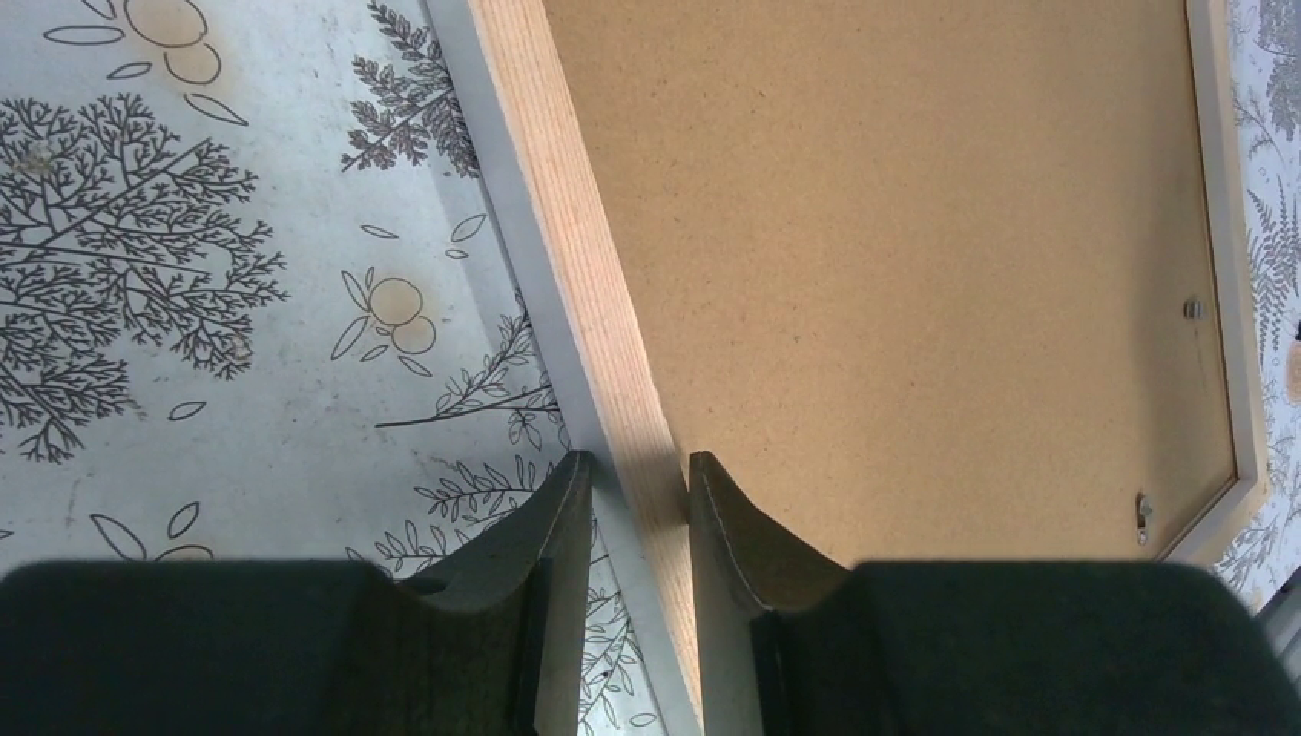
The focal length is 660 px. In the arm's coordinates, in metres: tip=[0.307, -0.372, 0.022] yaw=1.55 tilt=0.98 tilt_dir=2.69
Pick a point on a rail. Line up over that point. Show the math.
Rail: at (569, 230)
Spot straight below the gripper: (644, 458)
Error right in the image ≈ -0.020 m
Error up in the image ≈ 0.049 m
Image right, in the arm's axes = (cos(yaw), sin(yaw)) = (cos(1.55), sin(1.55)) = (0.021, 1.000)
Image up, in the arm's axes = (-sin(yaw), cos(yaw)) = (-1.000, 0.021)
Move = error right × image right + error up × image up = -0.020 × (0.021, 1.000) + 0.049 × (-1.000, 0.021) = (-0.049, -0.019) m
Target = tip + move = (0.307, -0.372) + (-0.049, -0.019) = (0.258, -0.391) m
Length of the move = √((-0.049)² + (-0.019)²) = 0.053 m
Lined up to begin with (within 0.02 m)? 0.053 ≥ 0.02, so no
